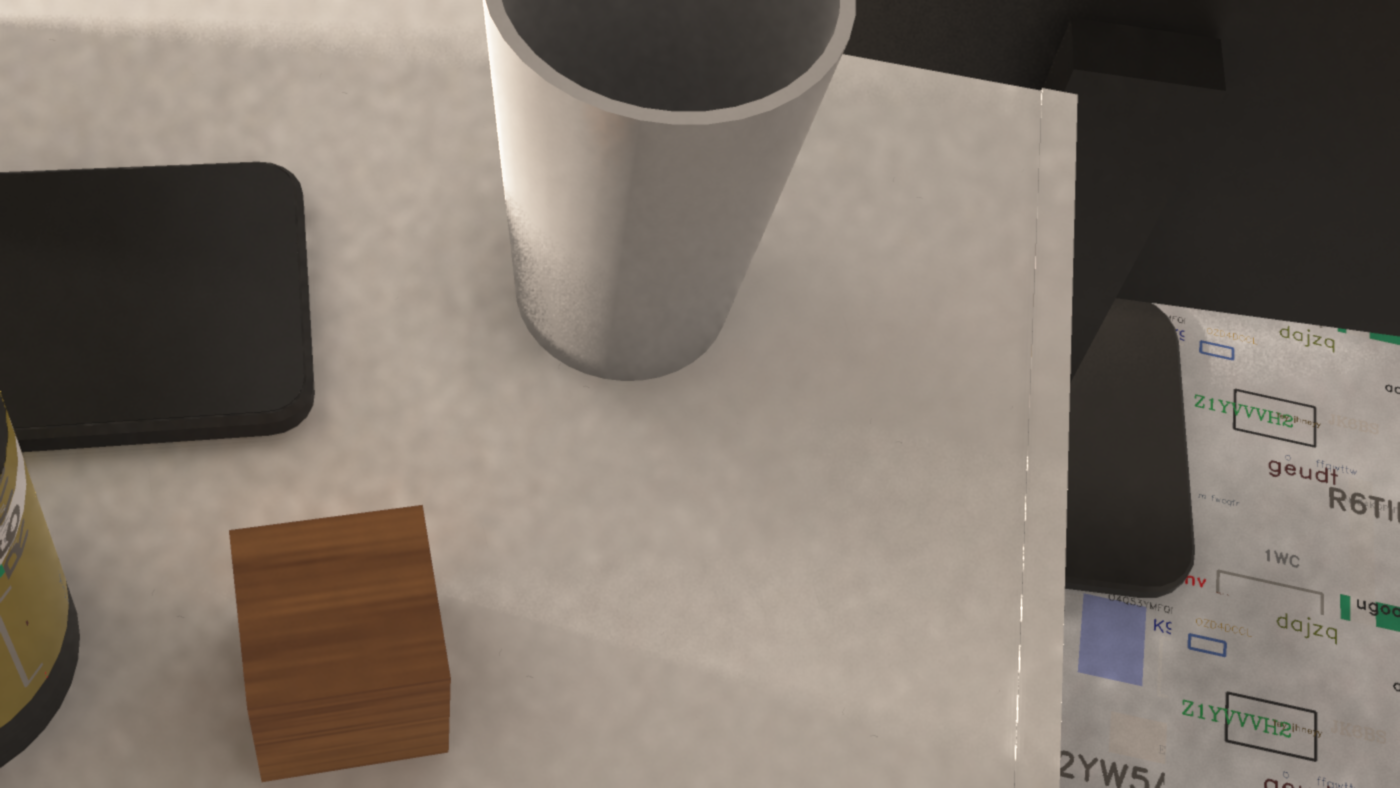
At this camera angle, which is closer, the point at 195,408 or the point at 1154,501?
the point at 195,408

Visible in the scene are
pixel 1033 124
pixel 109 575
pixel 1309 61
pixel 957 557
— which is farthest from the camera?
pixel 1309 61

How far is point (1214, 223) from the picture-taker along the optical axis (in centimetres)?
76.8

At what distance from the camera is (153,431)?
0.40 meters

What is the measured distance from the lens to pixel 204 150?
44.4 centimetres

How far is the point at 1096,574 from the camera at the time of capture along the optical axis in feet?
2.84

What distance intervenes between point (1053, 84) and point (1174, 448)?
0.28 metres

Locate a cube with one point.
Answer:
[341,642]

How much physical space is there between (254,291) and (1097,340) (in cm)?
60.1

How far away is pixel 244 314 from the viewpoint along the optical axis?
41.1cm

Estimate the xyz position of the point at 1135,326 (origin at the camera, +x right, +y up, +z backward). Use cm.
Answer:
(21.8, 3.4, -94.6)

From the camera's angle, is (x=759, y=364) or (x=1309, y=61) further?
(x=1309, y=61)

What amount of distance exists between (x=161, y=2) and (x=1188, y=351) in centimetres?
62.3

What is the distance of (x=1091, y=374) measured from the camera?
927 millimetres

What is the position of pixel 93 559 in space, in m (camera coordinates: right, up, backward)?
(-0.124, -0.034, -0.385)

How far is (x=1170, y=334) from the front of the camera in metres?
0.95

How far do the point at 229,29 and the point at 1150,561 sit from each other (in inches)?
21.57

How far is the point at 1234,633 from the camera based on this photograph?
87.0cm
